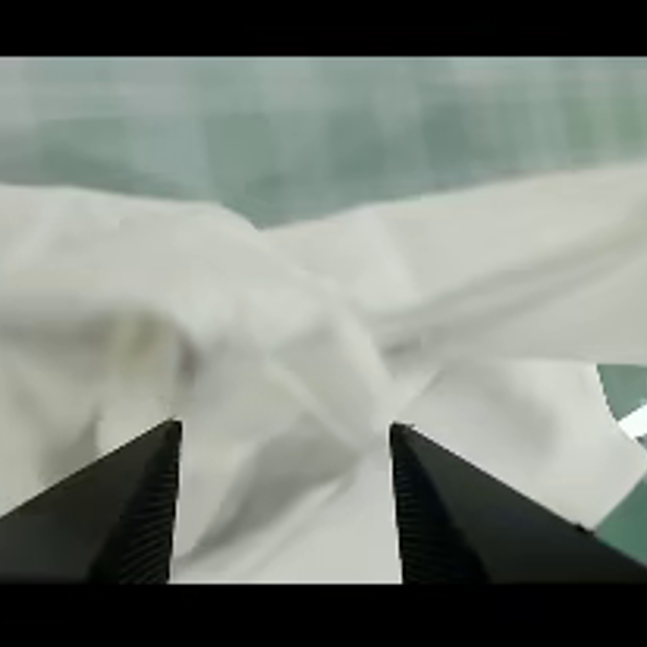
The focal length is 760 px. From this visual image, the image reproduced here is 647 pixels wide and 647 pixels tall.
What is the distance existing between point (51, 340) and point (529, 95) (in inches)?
14.34

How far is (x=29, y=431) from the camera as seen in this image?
11.04 inches

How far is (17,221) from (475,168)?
285mm

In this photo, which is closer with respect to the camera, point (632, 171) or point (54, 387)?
point (54, 387)

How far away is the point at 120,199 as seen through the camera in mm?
310

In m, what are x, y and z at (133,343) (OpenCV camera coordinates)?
(-0.078, 0.008, 0.306)

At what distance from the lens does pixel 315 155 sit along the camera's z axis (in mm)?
385

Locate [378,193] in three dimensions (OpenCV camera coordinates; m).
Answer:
(0.030, -0.071, 0.412)

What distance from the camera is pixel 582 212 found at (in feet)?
1.772

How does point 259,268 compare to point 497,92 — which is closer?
point 259,268

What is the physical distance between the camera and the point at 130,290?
305 millimetres

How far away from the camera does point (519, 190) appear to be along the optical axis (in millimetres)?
496

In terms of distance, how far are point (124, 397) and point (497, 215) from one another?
0.276 meters

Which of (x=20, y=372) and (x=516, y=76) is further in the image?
(x=516, y=76)

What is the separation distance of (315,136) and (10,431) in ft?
0.680

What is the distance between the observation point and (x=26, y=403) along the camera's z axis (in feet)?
0.919

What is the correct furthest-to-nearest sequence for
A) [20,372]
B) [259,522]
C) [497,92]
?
[497,92]
[259,522]
[20,372]

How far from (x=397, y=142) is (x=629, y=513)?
0.332 metres

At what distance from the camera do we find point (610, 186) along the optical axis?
1.867 ft

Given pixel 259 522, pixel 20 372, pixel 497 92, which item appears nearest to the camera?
pixel 20 372

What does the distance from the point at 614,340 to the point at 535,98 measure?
180 millimetres

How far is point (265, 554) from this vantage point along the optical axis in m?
0.343

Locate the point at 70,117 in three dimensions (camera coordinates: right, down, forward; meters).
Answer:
(-0.101, -0.083, 0.300)
